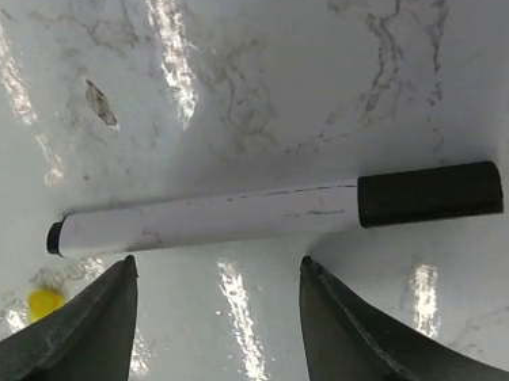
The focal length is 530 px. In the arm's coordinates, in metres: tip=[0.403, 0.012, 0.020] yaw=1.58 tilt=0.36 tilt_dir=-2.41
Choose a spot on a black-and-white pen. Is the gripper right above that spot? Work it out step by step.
Black-and-white pen: pixel (274, 213)
Spot straight below the gripper: (223, 256)
Gap right in the image ~ 0.014 m
Gap up in the image ~ 0.020 m
Image right, in the arm's axes = (cos(yaw), sin(yaw)) = (cos(1.58), sin(1.58)) = (-0.009, 1.000)
Image up, in the arm's axes = (-sin(yaw), cos(yaw)) = (-1.000, -0.009)
Move = gap right * image right + gap up * image up = 0.014 * (-0.009, 1.000) + 0.020 * (-1.000, -0.009) = (-0.020, 0.014) m
Goal = tip + move = (0.403, 0.012) + (-0.020, 0.014) = (0.383, 0.026) m
Length of the move = sqrt((-0.020)**2 + 0.014**2) = 0.024 m
Lined up (within 0.02 m)? 0.024 >= 0.02, so no
